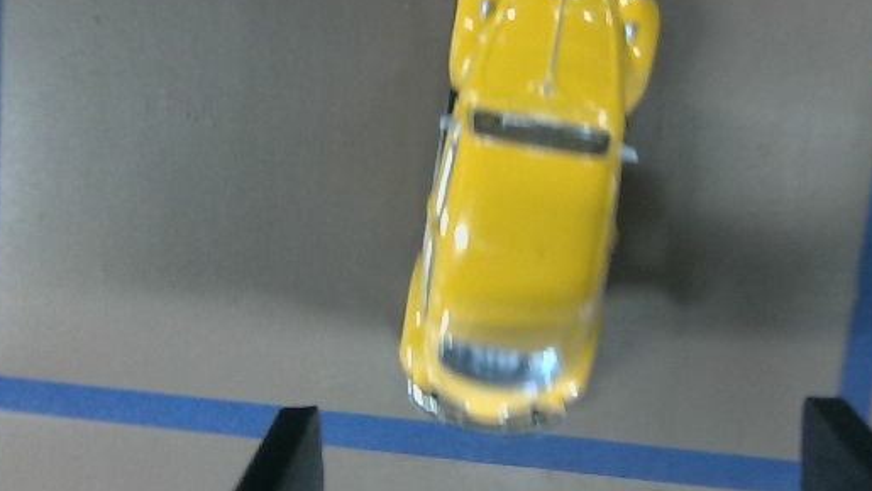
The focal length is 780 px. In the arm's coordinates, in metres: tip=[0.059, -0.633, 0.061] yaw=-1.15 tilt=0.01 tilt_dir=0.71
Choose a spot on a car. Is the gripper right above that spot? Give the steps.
Car: at (554, 31)
Where the gripper would land: (545, 369)
Gap right in the image ≈ 0.003 m
Gap up in the image ≈ 0.082 m
Image right, in the arm's axes = (cos(yaw), sin(yaw)) = (cos(-1.15), sin(-1.15)) = (0.408, -0.913)
Image up, in the arm's axes = (-sin(yaw), cos(yaw)) = (0.913, 0.408)
Move = gap right × image right + gap up × image up = 0.003 × (0.408, -0.913) + 0.082 × (0.913, 0.408) = (0.076, 0.031) m
Target = tip + move = (0.059, -0.633) + (0.076, 0.031) = (0.135, -0.602) m
Distance to move = √(0.076² + 0.031²) = 0.082 m
Lined up (within 0.02 m)? 0.082 ≥ 0.02, so no
